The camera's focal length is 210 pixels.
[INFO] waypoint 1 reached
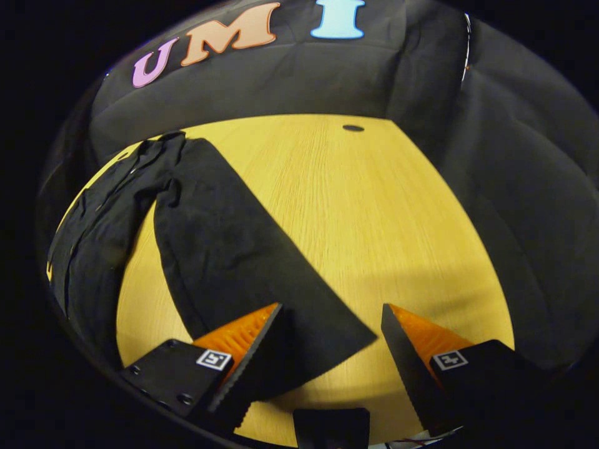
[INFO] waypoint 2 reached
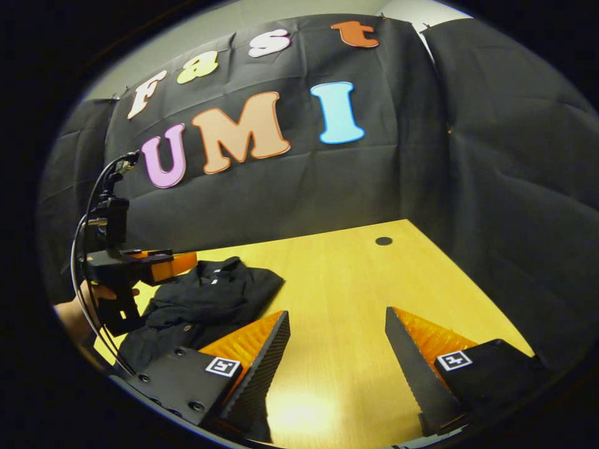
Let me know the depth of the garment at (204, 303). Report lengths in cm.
46.5 cm

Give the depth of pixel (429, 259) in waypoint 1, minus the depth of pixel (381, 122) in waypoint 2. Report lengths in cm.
-44.5 cm

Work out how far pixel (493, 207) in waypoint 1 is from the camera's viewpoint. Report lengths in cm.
43.3 cm

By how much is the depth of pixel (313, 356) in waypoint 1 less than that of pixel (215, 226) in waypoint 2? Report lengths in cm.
71.7 cm

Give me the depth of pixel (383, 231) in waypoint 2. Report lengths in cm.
67.2 cm

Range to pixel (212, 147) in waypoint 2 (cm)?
72.2 cm

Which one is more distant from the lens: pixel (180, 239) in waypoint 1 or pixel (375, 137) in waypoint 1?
pixel (375, 137) in waypoint 1

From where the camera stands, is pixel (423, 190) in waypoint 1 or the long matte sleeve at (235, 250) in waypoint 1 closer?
the long matte sleeve at (235, 250) in waypoint 1

